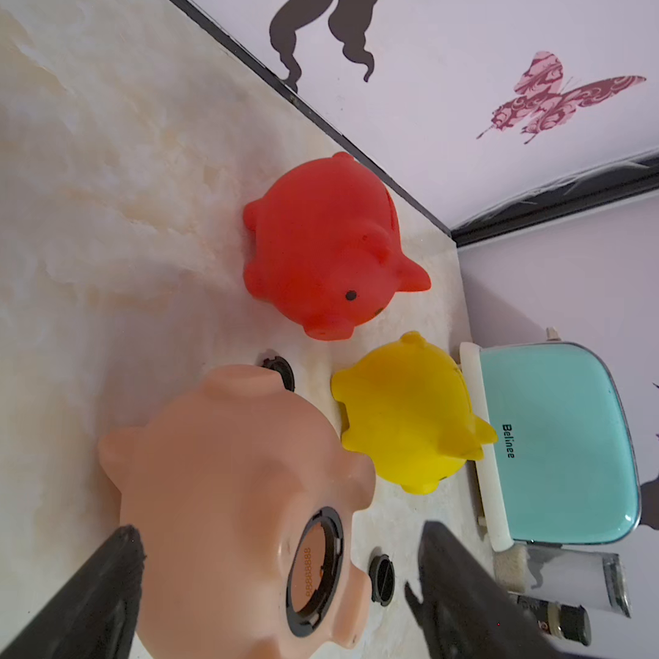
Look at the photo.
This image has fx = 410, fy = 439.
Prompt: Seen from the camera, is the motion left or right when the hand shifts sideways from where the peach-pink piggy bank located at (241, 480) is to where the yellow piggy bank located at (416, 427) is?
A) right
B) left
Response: A

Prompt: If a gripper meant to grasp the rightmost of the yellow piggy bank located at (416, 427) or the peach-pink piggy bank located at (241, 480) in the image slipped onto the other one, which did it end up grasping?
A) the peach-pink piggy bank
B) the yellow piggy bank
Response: A

